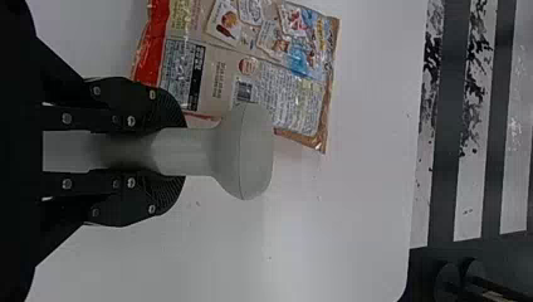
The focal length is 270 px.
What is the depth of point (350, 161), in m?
0.401
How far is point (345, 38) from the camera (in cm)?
39.1
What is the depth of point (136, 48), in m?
0.260
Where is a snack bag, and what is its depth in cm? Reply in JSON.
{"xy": [230, 53], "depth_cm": 25.6}
